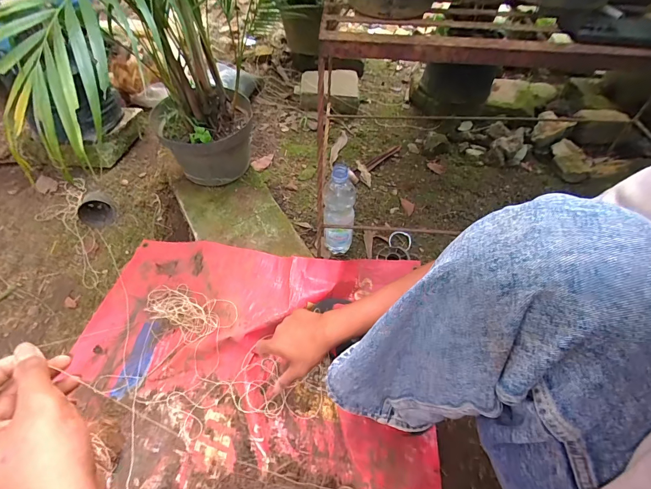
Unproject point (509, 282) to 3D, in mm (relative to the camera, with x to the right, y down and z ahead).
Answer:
(117, 24, 217)

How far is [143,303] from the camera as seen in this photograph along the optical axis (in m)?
0.73

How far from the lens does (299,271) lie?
2.267 ft

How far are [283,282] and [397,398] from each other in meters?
0.33

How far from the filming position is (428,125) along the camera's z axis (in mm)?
1200

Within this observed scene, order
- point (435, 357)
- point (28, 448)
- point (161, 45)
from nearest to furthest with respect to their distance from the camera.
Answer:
point (28, 448) < point (435, 357) < point (161, 45)

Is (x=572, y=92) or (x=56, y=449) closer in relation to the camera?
(x=56, y=449)

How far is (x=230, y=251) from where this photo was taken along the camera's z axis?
72.0 cm

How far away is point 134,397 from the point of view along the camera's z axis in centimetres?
62.2

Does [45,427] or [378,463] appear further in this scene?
[378,463]

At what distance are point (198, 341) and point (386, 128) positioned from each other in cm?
92.7

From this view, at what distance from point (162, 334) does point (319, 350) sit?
354 millimetres

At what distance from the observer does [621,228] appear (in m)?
0.20

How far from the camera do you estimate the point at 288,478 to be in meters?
0.53

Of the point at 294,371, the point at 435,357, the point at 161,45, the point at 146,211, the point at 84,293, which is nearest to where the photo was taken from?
the point at 435,357

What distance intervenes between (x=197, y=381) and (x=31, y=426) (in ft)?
1.40

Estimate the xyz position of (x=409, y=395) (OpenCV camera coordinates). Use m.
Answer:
(0.101, 0.181, 0.411)

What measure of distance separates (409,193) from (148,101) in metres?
0.95

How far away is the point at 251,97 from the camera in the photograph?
1316mm

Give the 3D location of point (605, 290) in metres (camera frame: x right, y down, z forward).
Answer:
(0.152, 0.025, 0.186)

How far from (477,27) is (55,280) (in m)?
0.96

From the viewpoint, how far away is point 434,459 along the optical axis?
58.6 cm

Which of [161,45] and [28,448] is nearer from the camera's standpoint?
[28,448]
